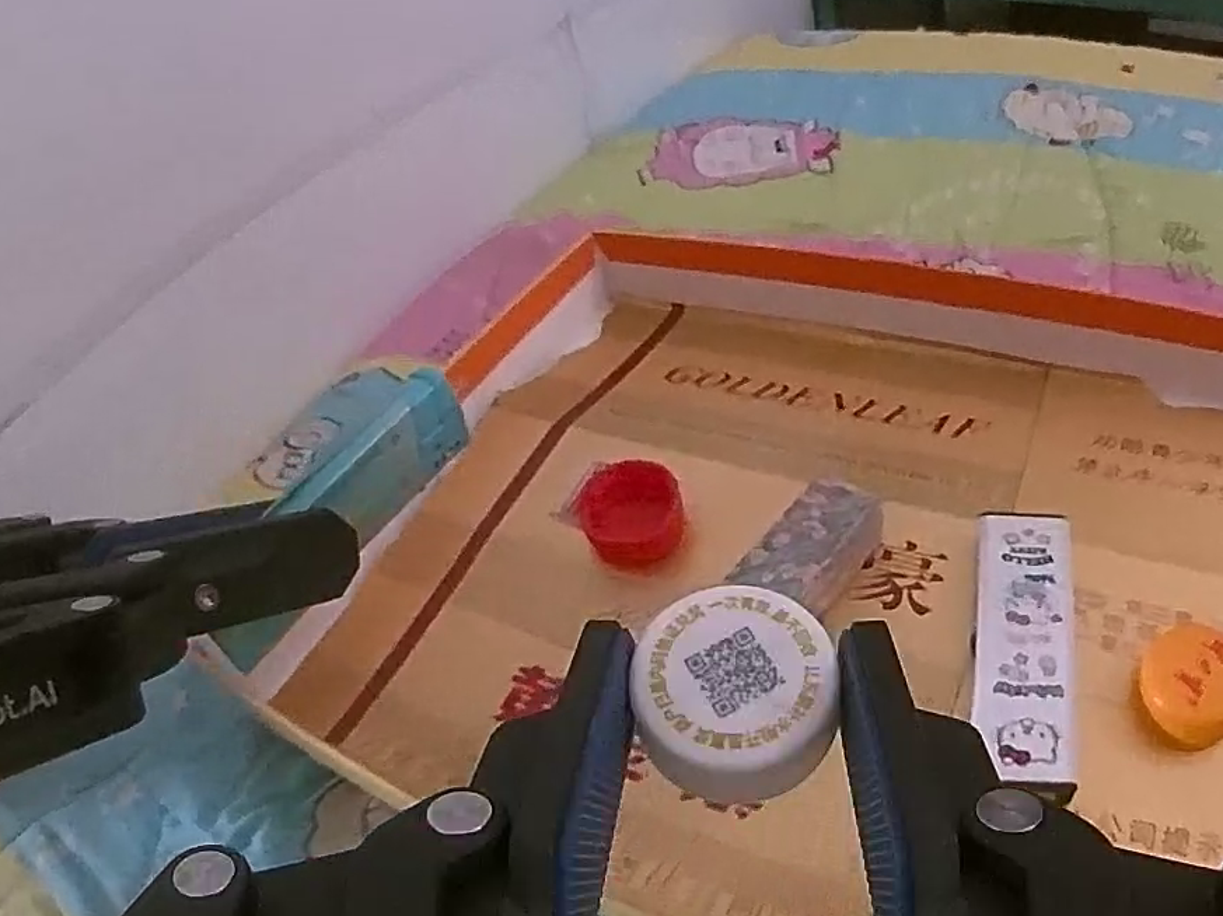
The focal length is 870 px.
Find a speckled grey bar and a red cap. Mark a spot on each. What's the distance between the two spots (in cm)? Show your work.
Speckled grey bar: pixel (804, 538), depth ≈ 21.7 cm
Red cap: pixel (635, 510), depth ≈ 24.6 cm
Difference in the image plane ≈ 4.7 cm
Depth difference = 24.6 − 21.7 = 2.9 cm
Straight-line distance = √(difference in the image plane² + depth difference²) = √(4.7² + 2.9²) = 5.5 cm
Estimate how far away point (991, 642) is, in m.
0.20
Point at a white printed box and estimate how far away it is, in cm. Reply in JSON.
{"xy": [1023, 651], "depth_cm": 19.3}
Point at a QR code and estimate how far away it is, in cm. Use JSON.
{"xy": [734, 685], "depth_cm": 11.3}
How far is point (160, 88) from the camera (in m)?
0.26
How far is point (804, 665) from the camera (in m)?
0.12
